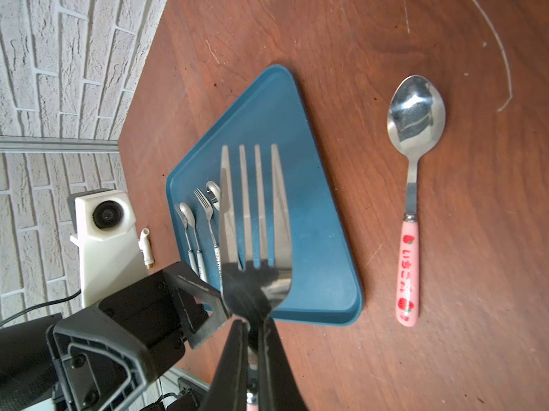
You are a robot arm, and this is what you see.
Question: What's the camera's distance to point [107, 85]?
Answer: Roughly 59.4 cm

Question: how far apart point [461, 276] and point [107, 85]
Answer: Roughly 80.8 cm

Question: Depth-wise, which is further back, point [86, 183] or point [464, 50]?
Answer: Point [86, 183]

